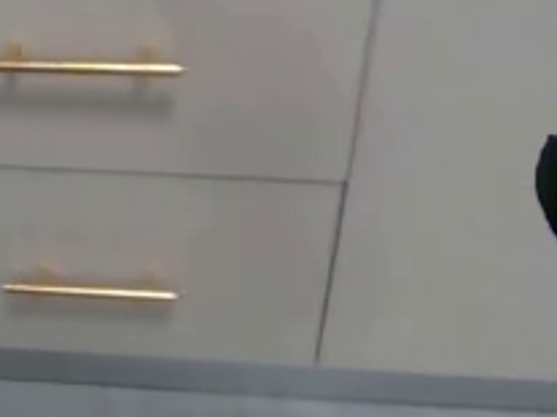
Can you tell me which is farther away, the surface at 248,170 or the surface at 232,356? The surface at 232,356.
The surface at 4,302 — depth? 79.7 centimetres.
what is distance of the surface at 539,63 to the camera 64.1 centimetres.
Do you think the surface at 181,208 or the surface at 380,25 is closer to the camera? The surface at 380,25.
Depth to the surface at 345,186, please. 70.8 centimetres.
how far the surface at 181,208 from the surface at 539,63 28.8 centimetres.
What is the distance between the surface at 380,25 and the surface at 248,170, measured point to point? 15.4 centimetres.
